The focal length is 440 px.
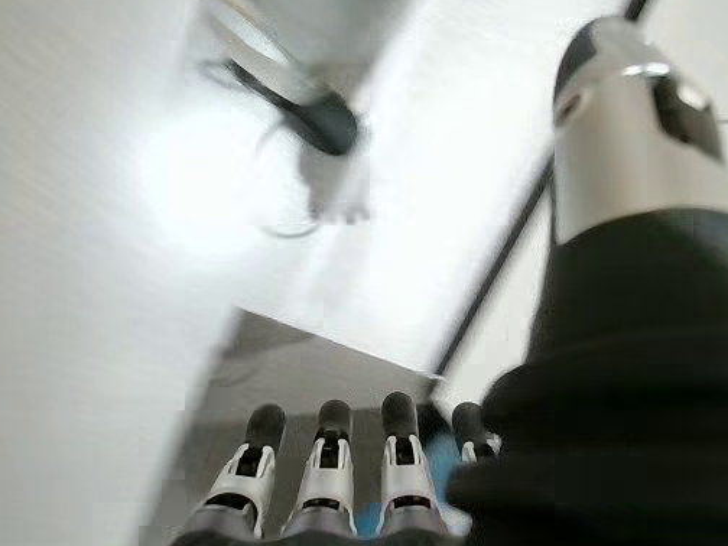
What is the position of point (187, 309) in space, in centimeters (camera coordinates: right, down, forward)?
(-24.6, 5.2, 61.0)

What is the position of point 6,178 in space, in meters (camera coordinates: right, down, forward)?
(-0.419, -0.110, 0.525)

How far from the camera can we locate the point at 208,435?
0.671 meters

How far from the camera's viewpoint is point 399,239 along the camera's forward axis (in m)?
0.638

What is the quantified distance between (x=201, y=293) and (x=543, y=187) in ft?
1.675

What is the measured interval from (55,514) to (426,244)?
0.701m

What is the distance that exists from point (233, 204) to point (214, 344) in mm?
204

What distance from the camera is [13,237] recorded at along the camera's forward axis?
0.543 m

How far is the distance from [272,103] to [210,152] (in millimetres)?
98

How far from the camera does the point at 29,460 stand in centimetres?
62.5

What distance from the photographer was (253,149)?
567 millimetres

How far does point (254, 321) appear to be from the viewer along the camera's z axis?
63.5 cm

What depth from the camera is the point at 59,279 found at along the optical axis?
567 millimetres

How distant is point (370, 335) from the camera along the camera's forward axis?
67.6cm

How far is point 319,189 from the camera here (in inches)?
23.60

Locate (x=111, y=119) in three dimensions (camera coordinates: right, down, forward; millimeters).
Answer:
(-295, -179, 529)

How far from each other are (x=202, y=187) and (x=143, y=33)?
0.566 ft

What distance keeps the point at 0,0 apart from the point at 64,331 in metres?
0.380
